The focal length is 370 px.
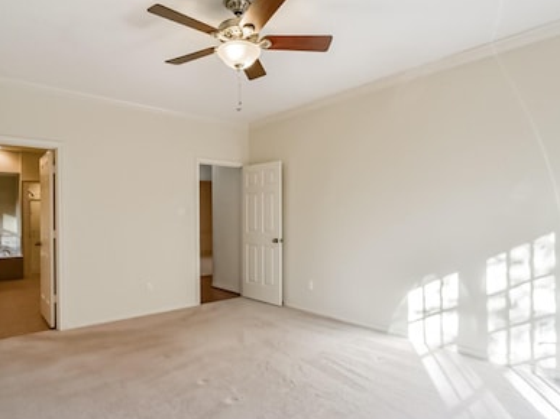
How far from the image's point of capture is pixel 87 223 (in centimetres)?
407

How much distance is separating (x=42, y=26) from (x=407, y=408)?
371cm

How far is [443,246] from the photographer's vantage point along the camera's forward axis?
369cm

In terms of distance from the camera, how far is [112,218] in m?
4.29

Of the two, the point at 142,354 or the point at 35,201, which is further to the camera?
the point at 35,201

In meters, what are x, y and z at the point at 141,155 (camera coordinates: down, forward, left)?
(-0.69, 4.55, 1.78)

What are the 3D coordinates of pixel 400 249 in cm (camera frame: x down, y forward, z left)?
(41, 401, -122)

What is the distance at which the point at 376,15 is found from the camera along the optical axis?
273 centimetres

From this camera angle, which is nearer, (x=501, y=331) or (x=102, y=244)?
(x=501, y=331)

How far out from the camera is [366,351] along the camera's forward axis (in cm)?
354

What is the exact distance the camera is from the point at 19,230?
7.50m

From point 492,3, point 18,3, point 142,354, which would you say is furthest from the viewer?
point 142,354

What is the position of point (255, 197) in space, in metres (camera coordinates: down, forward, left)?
(-0.18, 5.48, 0.40)

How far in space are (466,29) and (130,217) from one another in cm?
388

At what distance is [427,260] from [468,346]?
817 millimetres

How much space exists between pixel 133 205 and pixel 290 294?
239 centimetres

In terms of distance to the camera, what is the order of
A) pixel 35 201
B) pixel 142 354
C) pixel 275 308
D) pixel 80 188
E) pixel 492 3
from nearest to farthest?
pixel 492 3, pixel 142 354, pixel 80 188, pixel 275 308, pixel 35 201

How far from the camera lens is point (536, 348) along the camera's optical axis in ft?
10.4

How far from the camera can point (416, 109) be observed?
3.87 m

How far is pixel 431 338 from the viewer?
3.76 meters

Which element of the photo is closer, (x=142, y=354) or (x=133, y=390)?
(x=133, y=390)

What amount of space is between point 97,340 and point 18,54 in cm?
277

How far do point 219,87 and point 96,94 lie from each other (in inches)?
57.2
